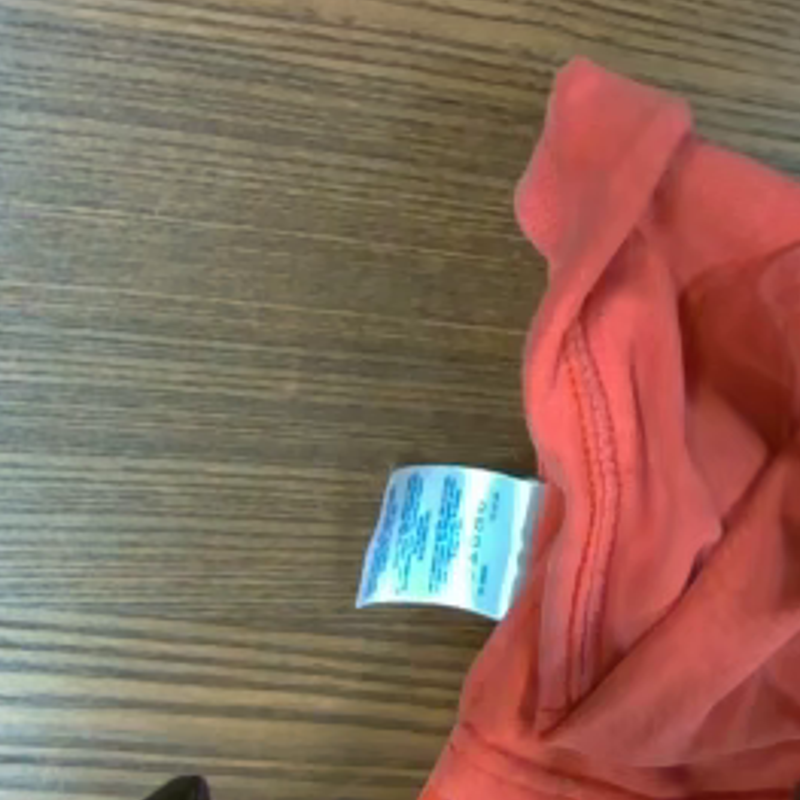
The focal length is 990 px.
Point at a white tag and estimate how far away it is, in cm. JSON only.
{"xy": [457, 515], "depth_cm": 21.9}
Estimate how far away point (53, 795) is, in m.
0.223
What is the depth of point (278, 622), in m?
0.222
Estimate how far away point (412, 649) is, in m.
0.231
